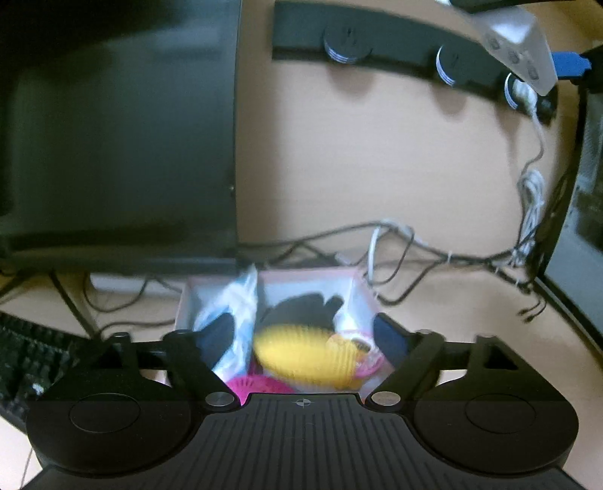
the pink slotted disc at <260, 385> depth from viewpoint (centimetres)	19.1
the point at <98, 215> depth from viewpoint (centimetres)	21.9
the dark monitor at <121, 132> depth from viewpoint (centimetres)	19.4
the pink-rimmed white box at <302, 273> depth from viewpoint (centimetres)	30.5
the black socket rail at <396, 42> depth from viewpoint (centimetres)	27.1
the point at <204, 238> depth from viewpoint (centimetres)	24.2
